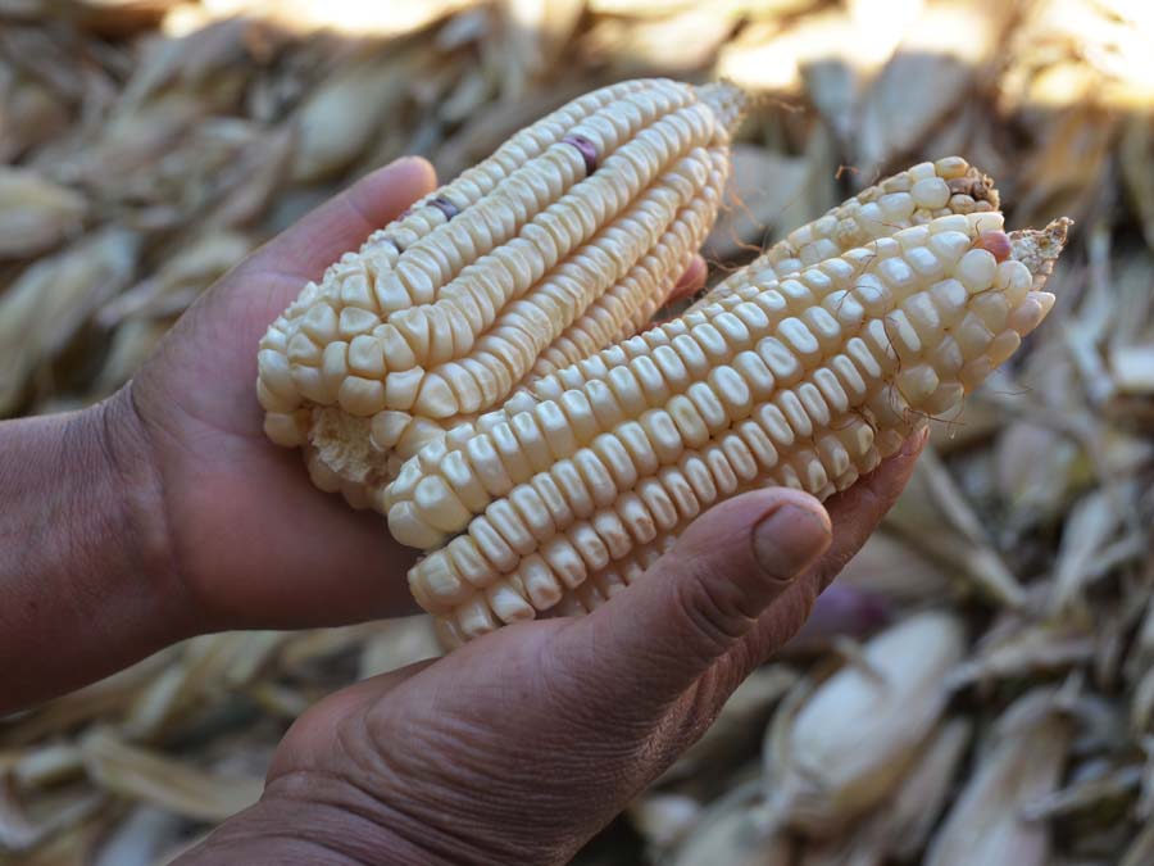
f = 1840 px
End to end, the white corn cob at pixel (x=712, y=418) spans about 15.5 centimetres.
